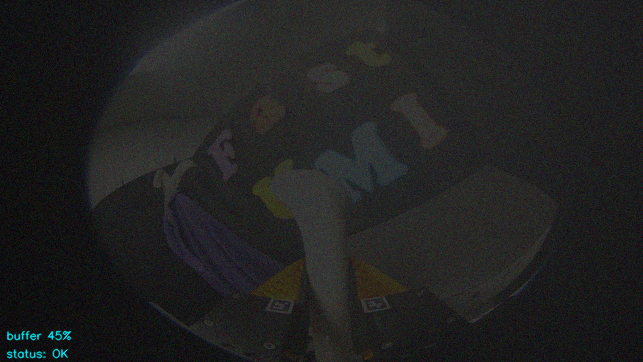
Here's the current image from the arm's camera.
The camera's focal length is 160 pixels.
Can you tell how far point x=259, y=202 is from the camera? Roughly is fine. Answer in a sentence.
That's 0.90 m.
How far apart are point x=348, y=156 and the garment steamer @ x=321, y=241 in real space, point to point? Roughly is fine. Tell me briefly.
approx 0.64 m
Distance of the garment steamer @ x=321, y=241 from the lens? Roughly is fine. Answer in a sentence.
Its depth is about 0.11 m.
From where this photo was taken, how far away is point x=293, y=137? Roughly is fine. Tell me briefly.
Roughly 0.78 m from the viewpoint.
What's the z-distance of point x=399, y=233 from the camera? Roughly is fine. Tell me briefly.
Close to 0.35 m.
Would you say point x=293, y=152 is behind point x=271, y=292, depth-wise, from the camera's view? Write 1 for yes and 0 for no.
1
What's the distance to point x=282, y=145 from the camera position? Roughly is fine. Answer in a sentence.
The depth is 0.80 m.
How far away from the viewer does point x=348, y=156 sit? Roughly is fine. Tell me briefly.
Around 0.71 m.
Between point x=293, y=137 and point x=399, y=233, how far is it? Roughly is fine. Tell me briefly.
Somewhere around 0.68 m.
